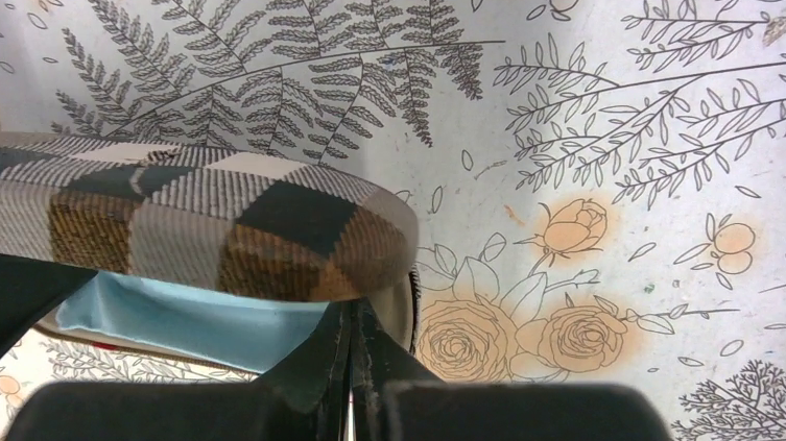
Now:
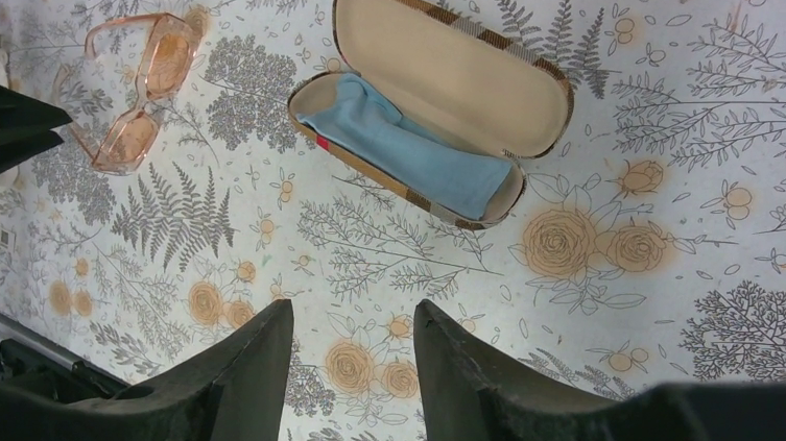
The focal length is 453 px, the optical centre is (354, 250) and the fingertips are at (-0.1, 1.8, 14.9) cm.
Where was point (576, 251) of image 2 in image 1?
[491, 356]
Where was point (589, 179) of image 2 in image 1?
[487, 245]
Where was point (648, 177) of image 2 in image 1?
[584, 227]
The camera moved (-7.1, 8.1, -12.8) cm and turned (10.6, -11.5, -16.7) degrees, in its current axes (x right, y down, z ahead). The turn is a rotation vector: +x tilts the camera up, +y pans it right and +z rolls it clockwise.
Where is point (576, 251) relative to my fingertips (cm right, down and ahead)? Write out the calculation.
In image 1: (491, 356)
Lens distortion: small
Without the rotation = (491, 356) rotated by (-10.6, 11.5, 16.7) degrees = (555, 518)
Shift in y = 518 - 251 = 267 px
Pixels from centre = 518 - 250 = 268 px
Depth = (focal length × move down - pixels from centre × move ahead) / shift = (453 × 8.1 - 268 × (-12.8)) / 267 = (3669.3 - (-3430.4)) / 267 = 7099.7 / 267 = 26.6 cm
Right of the camera ≈ 13.2 cm
Down from the camera ≈ 0.1 cm
Offset = (right, down, depth) - fingertips = (13.2, 0.1, 26.6) - (-0.1, 1.8, 14.9) = (13.3, -1.7, 11.7) cm
Between the fingers? no
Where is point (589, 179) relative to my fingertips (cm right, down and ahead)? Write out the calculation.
In image 1: (487, 245)
Lens distortion: small
Without the rotation = (487, 245) rotated by (-10.6, 11.5, 16.7) degrees = (579, 389)
Shift in y = 389 - 179 = 210 px
Pixels from centre = 389 - 250 = 139 px
Depth = (focal length × move down - pixels from centre × move ahead) / shift = (453 × 8.1 - 139 × (-12.8)) / 210 = (3669.3 - (-1779.2)) / 210 = 5448.5 / 210 = 25.9 cm
Right of the camera = (x - centre x) × depth / focal length = (589 - 354) × 25.9 / 453 = 13.4 cm
Down from the camera = (y - centre y) × depth / focal length = (179 - 250) × 25.9 / 453 = -4.1 cm
Offset = (right, down, depth) - fingertips = (13.4, -4.1, 25.9) - (-0.1, 1.8, 14.9) = (13.5, -5.9, 11.0) cm
Between the fingers? no
